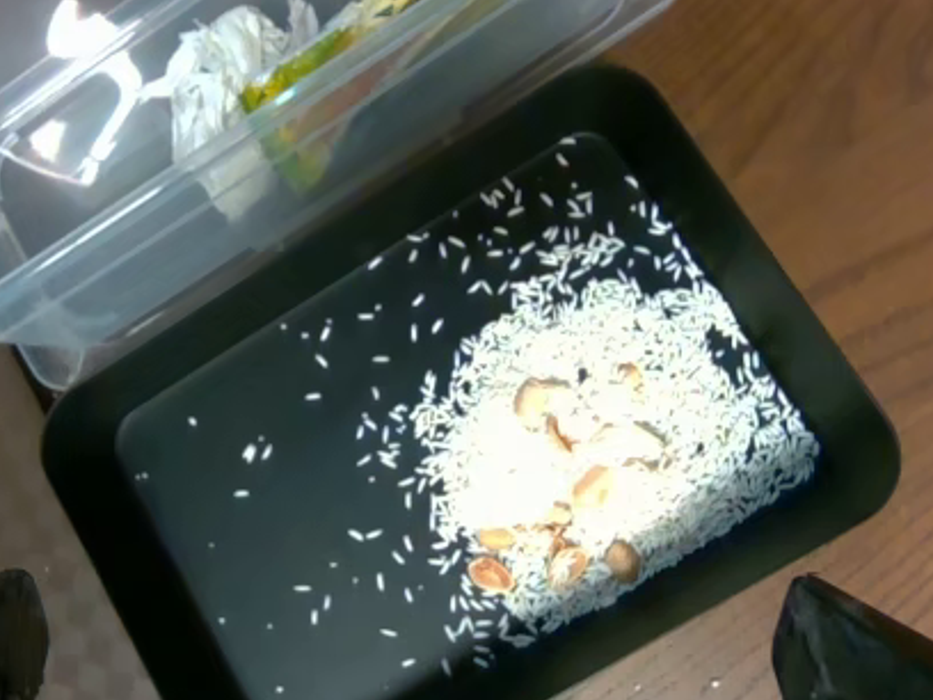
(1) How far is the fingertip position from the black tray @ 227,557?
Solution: 9.2 in in a straight line.
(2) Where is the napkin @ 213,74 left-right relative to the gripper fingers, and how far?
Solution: Roughly 3.0 in to the left.
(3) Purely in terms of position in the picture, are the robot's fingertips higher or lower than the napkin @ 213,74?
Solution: In the picture, the robot's fingertips appear lower than the napkin @ 213,74.
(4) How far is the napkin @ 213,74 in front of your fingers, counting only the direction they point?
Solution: About 9.7 in along the axis.
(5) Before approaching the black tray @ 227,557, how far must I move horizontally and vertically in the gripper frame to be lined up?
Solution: The gripper should go 2.9 in to the left and 5.1 in down.
